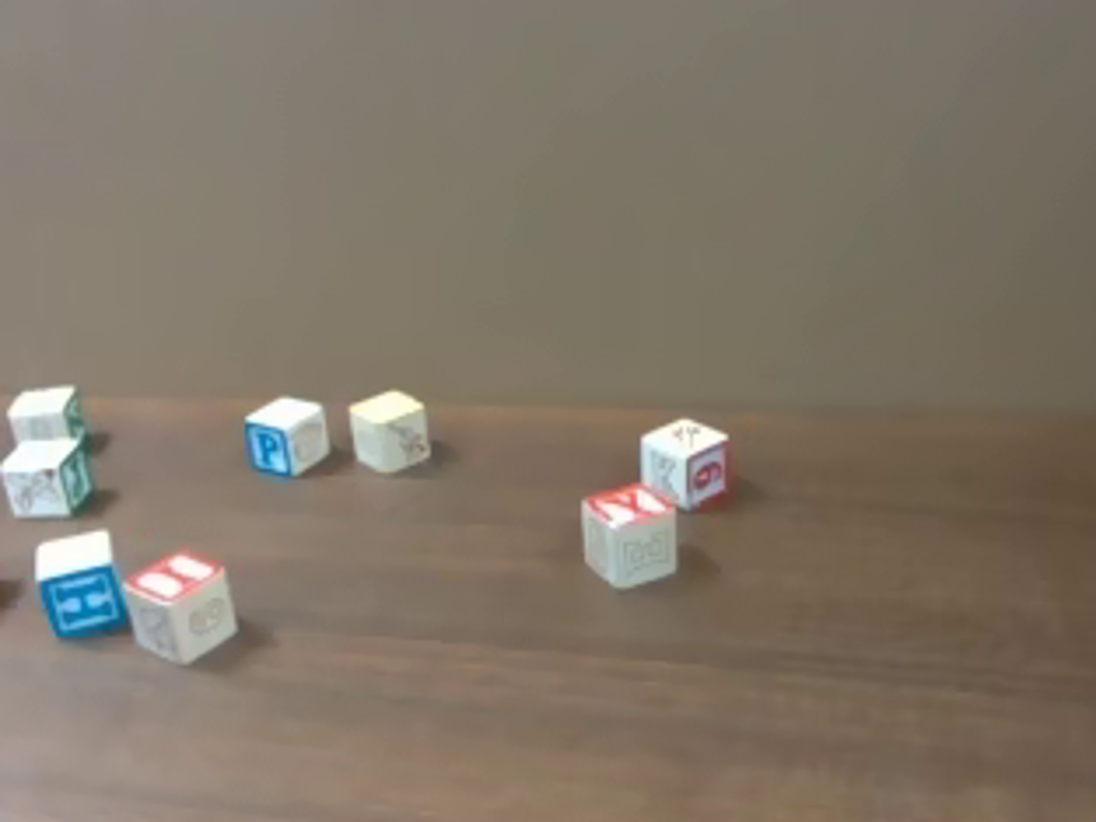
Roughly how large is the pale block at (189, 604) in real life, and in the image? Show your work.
Actual size ≈ 4.3 cm
Edges: (133, 632), (230, 584)
Size in pixels = √((230 - 133)² + (632 - 584)²) = 108 px
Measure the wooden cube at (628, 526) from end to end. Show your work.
Actual size ≈ 3.9 cm
Edges: (624, 489), (636, 583)
Size in pixels = √((636 - 624)² + (583 - 489)²) = 95 px
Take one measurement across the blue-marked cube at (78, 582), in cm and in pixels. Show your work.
Actual size ≈ 4.2 cm
Edges: (69, 536), (89, 636)
Size in pixels = √((89 - 69)² + (636 - 536)²) = 102 px
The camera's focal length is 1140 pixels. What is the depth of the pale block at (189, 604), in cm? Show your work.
Distance from the camera = focal length × actual size / size in pixels = 1140 × 4.3 / 108 = 45.4 cm
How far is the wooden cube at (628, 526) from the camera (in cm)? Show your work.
Distance from the camera = focal length × actual size / size in pixels = 1140 × 3.9 / 95 = 46.8 cm
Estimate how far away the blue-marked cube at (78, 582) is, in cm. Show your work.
Distance from the camera = focal length × actual size / size in pixels = 1140 × 4.2 / 102 = 46.9 cm
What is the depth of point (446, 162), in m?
0.612
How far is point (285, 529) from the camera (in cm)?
53.9
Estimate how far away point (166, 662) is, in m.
0.447
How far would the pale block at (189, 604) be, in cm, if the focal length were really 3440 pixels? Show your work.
Distance from the camera = focal length × actual size / size in pixels = 3440 × 4.3 / 108 = 137.0 cm
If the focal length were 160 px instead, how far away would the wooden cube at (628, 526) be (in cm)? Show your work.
Distance from the camera = focal length × actual size / size in pixels = 160 × 3.9 / 95 = 6.6 cm
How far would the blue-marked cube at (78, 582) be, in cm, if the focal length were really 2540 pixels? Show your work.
Distance from the camera = focal length × actual size / size in pixels = 2540 × 4.2 / 102 = 104.6 cm
